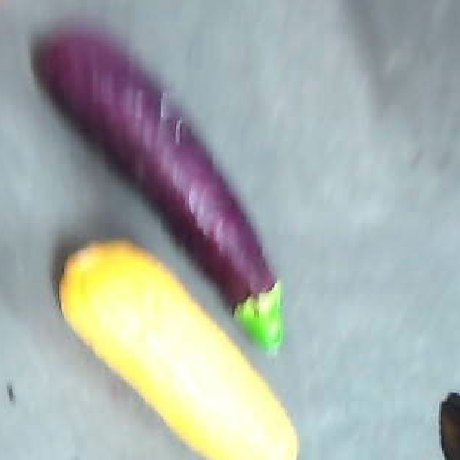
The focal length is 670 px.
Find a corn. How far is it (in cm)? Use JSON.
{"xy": [176, 360], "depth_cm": 26.2}
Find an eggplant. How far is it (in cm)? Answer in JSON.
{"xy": [161, 163], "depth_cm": 28.3}
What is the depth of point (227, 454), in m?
0.278
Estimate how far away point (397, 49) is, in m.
0.420
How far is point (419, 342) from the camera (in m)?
0.383
